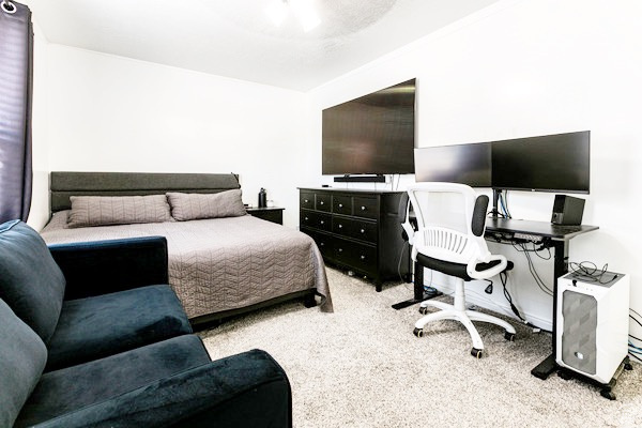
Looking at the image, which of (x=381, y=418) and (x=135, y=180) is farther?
(x=135, y=180)

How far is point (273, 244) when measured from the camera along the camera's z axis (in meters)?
2.34

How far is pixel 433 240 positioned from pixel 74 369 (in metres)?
1.99

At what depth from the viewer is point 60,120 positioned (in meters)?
3.29

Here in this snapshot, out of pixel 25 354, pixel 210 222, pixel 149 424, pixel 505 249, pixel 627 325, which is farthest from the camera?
pixel 210 222

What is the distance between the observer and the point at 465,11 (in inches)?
100

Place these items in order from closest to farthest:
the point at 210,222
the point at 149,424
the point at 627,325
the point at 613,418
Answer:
the point at 149,424 < the point at 613,418 < the point at 627,325 < the point at 210,222

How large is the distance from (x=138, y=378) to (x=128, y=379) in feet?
0.09

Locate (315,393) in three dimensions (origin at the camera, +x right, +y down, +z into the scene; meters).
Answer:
(-0.03, 0.92, 1.61)

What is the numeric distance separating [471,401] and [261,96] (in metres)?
4.27

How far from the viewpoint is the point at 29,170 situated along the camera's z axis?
202 centimetres

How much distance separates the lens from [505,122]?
2.47 m

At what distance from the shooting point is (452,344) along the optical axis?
6.80ft

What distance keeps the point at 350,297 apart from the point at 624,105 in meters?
2.34

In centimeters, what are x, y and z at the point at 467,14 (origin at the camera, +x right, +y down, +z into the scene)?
(122, -167, 260)

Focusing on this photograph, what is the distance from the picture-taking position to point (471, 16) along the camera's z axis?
8.54 ft

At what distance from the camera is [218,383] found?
64cm

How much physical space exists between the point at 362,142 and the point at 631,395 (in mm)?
2972

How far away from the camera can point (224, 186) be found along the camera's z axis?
4.12 meters

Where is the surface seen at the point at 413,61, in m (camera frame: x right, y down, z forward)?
(0.94, -1.55, 3.16)

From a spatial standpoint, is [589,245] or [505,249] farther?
[505,249]

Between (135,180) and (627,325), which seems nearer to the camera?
(627,325)

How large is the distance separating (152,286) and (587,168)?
8.64 ft
